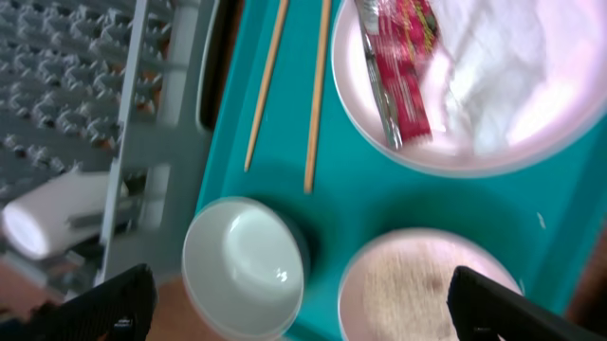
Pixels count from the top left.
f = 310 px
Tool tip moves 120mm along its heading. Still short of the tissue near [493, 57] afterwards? yep
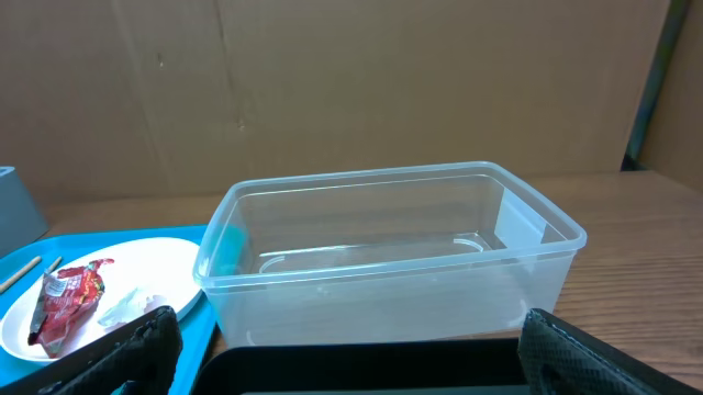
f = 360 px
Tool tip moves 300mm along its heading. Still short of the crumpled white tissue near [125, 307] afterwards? nope
